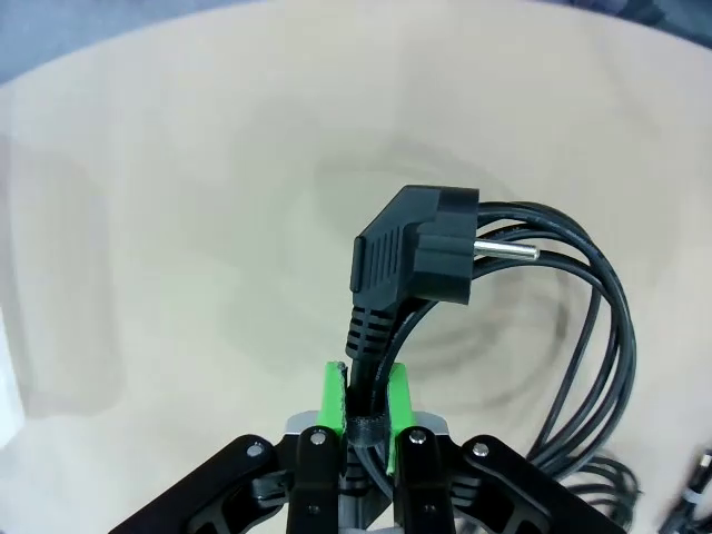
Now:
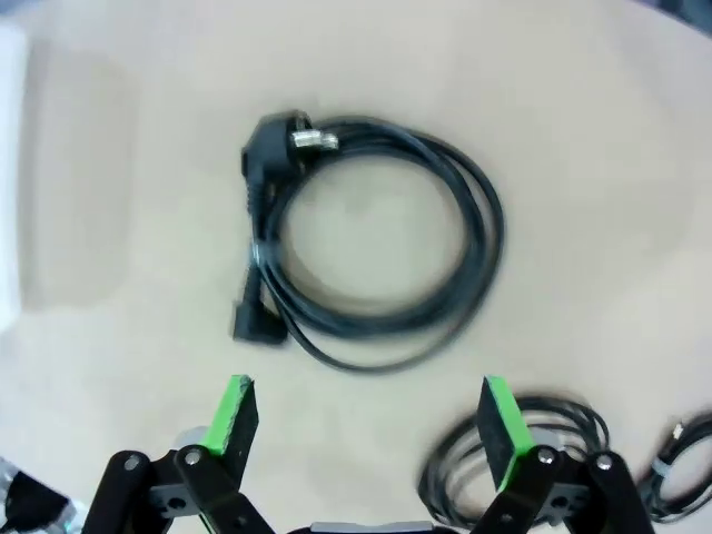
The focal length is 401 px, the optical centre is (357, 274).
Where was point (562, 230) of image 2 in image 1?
[574, 297]
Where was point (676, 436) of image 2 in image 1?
[705, 464]
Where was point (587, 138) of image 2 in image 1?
[593, 193]
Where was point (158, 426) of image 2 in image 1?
hidden
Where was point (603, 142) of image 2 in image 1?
[609, 194]
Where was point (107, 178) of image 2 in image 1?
[87, 289]
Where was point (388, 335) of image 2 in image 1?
hidden
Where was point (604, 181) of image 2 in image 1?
[614, 236]
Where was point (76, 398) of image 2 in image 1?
[93, 498]
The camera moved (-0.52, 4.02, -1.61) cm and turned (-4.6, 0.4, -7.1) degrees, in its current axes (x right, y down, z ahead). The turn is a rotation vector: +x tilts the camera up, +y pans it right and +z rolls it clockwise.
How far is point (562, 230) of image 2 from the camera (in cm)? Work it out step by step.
Same point in image 1: (574, 297)
Lens distortion: too large to triangulate
Estimated depth ≈ 23.3 cm
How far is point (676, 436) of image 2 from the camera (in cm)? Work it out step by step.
Same point in image 1: (705, 464)
Lens distortion: too large to triangulate
Estimated depth ≈ 26.1 cm
